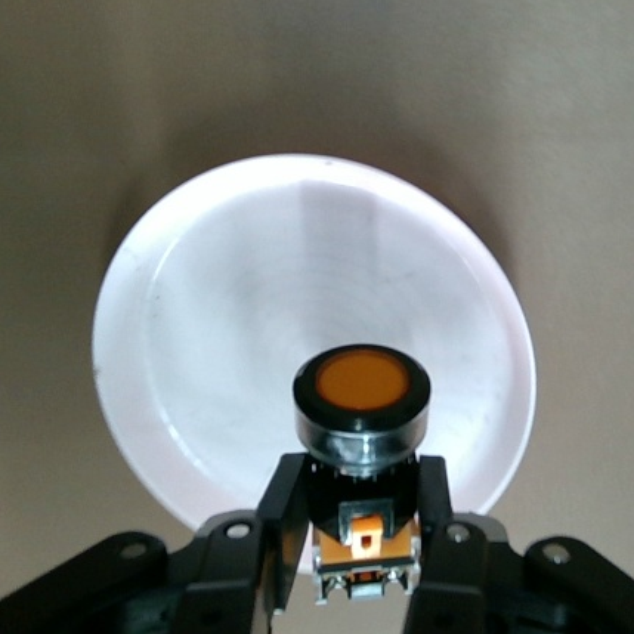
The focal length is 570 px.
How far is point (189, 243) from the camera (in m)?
0.237
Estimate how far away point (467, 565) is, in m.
0.107
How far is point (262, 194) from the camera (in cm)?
22.8
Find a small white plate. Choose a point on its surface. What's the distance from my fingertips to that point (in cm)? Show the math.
Where the fingertips would meet: pixel (366, 491), depth ≈ 16.4 cm
Small white plate: pixel (277, 259), depth ≈ 23.8 cm
Ahead = object depth − fingertip depth = 23.8 − 16.4 = 7.4 cm
Right of the fingertips ≈ -4.2 cm
Down from the fingertips ≈ -7.0 cm
Straight-line distance = √(ahead² + right² + down²) = √(7.4² + (-4.2)² + (-7.0)²) = 11.0 cm
